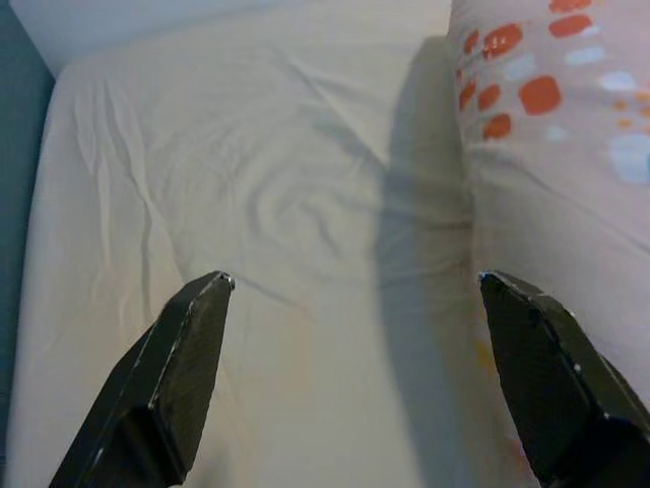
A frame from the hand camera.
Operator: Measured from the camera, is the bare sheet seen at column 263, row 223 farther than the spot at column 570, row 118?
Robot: Yes
